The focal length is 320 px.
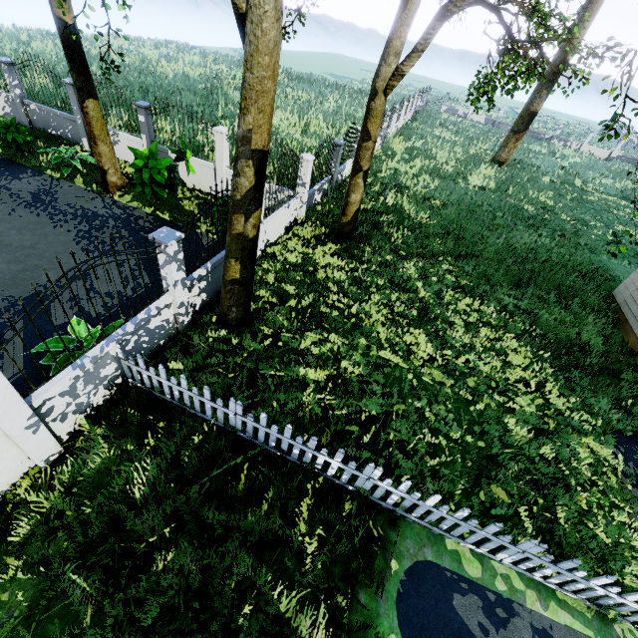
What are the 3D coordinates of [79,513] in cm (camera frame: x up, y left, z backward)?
(-291, 358, -476)

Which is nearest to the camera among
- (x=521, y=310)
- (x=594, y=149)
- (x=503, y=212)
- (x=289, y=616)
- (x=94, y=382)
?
(x=289, y=616)

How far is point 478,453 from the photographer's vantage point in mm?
6219

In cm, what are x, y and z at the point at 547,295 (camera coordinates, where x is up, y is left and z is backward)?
(81, -789, -1101)

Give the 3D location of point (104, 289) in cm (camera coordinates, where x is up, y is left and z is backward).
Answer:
(75, 545, -809)

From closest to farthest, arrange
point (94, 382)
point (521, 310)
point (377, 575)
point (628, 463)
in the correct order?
1. point (377, 575)
2. point (94, 382)
3. point (628, 463)
4. point (521, 310)

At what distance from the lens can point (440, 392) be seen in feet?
23.4

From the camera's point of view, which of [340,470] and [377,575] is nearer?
[377,575]

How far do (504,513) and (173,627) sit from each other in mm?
5259

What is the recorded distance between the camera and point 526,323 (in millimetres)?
9664

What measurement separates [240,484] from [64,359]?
12.9 ft

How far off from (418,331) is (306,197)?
649 cm

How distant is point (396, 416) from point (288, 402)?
7.66 feet

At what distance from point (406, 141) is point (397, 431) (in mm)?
24293

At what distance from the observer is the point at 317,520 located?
506 centimetres

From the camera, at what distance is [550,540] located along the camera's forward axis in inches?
216

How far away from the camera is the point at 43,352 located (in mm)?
6523

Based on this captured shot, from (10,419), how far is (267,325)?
4.97m

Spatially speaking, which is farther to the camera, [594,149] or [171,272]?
[594,149]

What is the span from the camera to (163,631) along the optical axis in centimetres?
392

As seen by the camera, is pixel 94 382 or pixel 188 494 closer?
pixel 188 494

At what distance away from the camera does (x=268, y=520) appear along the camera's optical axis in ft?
16.3

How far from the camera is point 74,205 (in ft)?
34.8
